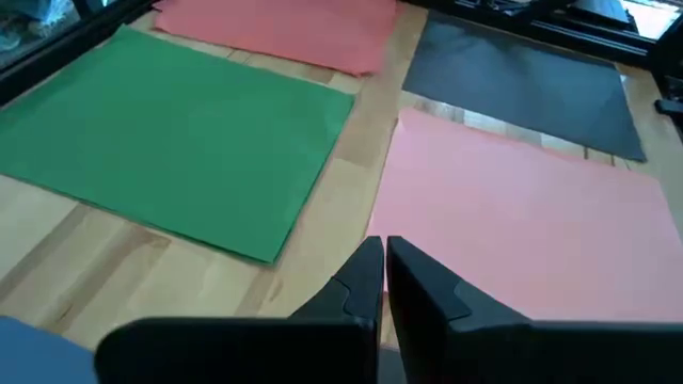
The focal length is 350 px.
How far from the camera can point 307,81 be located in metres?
0.412

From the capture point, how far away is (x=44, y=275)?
9.52 inches

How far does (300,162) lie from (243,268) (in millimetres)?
117

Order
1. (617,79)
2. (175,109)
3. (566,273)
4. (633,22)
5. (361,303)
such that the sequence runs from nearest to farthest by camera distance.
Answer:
(361,303), (566,273), (175,109), (617,79), (633,22)

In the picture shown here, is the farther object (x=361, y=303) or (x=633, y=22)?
(x=633, y=22)

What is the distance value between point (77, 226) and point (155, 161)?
8.1 centimetres

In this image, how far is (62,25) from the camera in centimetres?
38.9

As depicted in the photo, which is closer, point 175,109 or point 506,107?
point 175,109

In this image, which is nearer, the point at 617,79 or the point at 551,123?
the point at 551,123

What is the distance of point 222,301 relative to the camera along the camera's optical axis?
0.812ft

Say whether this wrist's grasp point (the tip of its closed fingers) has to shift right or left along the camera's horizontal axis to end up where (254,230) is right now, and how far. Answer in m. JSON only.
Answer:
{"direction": "left", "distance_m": 0.084}

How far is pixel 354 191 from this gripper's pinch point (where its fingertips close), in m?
0.214

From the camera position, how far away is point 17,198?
10.79 inches

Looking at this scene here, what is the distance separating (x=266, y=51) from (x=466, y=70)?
269 mm

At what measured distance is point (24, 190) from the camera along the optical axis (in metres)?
0.279

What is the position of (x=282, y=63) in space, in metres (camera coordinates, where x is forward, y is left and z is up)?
(0.427, 0.077, 0.164)

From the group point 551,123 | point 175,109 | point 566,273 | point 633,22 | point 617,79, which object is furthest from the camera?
point 633,22

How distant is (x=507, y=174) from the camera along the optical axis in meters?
0.361

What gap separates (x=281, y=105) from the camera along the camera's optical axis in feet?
1.248

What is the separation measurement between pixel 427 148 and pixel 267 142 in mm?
167

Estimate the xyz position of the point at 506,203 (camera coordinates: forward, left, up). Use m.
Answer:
(0.336, -0.158, -0.008)

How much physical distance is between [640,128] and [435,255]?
0.364 meters

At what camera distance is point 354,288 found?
0.231ft

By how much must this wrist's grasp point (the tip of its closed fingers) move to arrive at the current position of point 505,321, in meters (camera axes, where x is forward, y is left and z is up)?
(-0.052, -0.017, -0.002)

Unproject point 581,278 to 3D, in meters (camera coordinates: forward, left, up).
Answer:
(0.295, -0.204, -0.072)

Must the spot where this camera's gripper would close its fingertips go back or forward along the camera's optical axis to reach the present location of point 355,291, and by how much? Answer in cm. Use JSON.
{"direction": "back", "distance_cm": 4.0}

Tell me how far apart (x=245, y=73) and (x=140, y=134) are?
14.1 centimetres
